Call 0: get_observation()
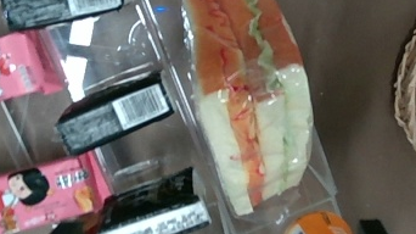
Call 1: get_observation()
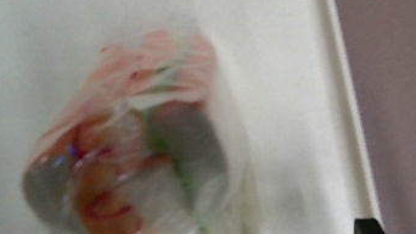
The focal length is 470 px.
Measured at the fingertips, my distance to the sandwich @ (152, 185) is 40 mm.
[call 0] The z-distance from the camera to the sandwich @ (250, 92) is 203 mm.
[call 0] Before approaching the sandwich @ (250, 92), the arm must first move 7 mm to the right and 34 mm up.
